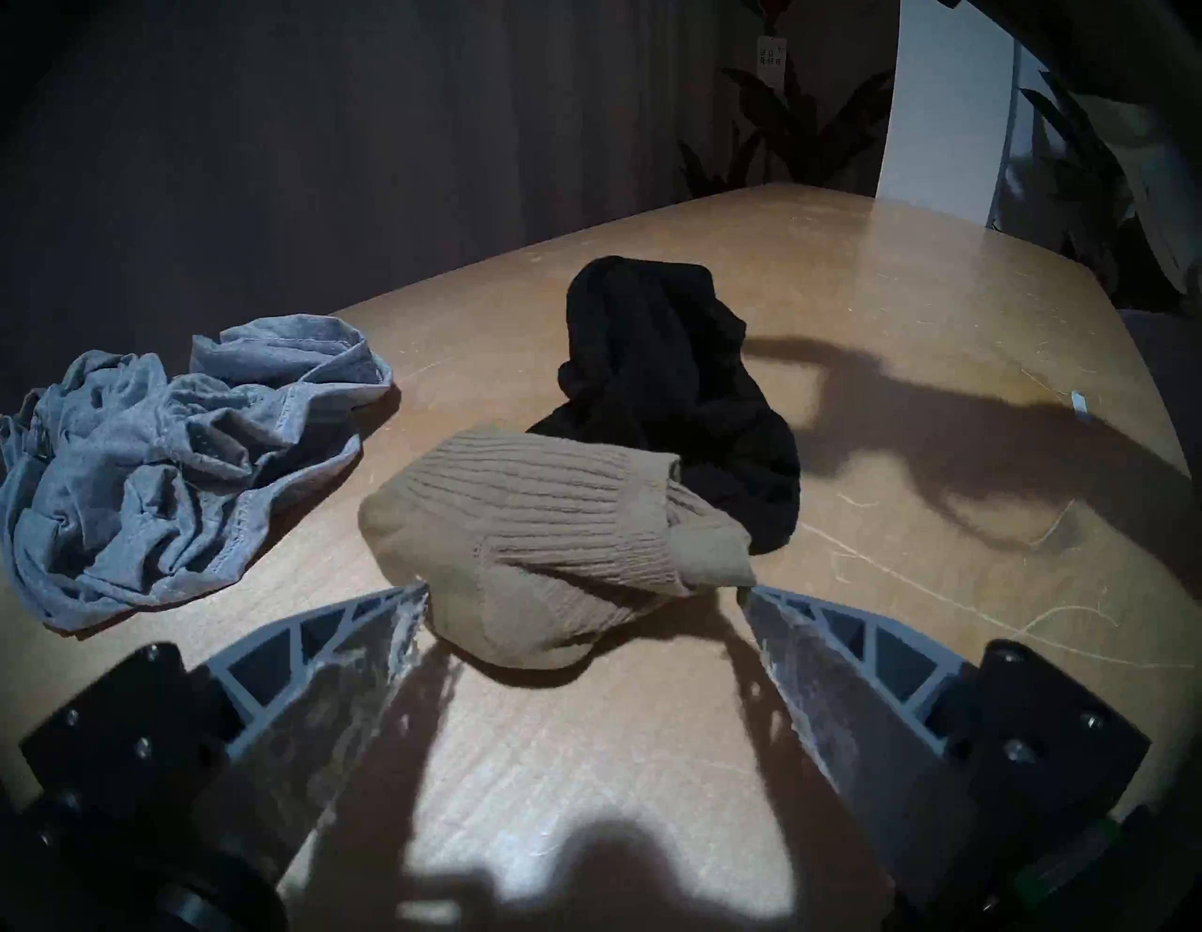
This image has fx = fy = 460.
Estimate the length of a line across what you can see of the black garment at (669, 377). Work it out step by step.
Physical size: about 10.1 cm
Edges: (566, 322), (797, 447)
Apparent size = sqrt((797 - 566)^2 + (447 - 322)^2) = 263 px
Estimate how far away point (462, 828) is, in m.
0.10
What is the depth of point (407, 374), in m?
0.27
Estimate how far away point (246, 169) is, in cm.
62.6
